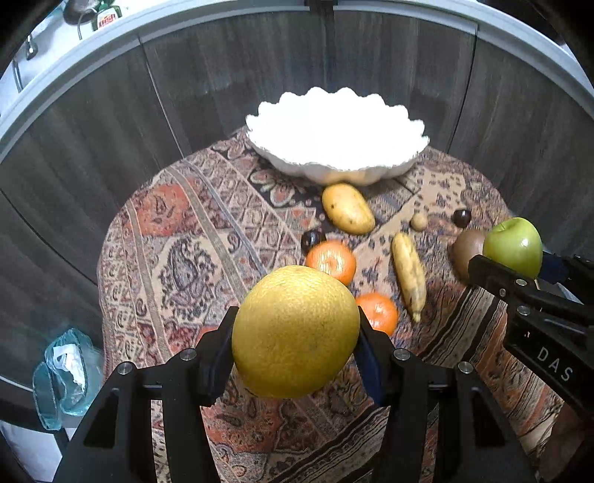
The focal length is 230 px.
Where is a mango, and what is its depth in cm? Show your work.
Pixel: (347, 208)
Opposite edges: (332, 184), (361, 235)
Size in the image = √((361 − 332)² + (235 − 184)²) = 59 px
True size ≈ 6.9 cm
Distance = focal length × true size ÷ size in the image = 230 × 6.9 ÷ 59 = 26.9 cm
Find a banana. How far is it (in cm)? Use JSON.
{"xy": [408, 273], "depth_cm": 20.1}
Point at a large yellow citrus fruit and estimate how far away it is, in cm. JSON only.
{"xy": [294, 330], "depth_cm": 7.9}
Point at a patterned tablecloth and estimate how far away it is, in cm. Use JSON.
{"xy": [178, 237], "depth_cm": 27.7}
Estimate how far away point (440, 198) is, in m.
0.279
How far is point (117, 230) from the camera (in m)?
0.296
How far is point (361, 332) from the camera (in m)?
0.091
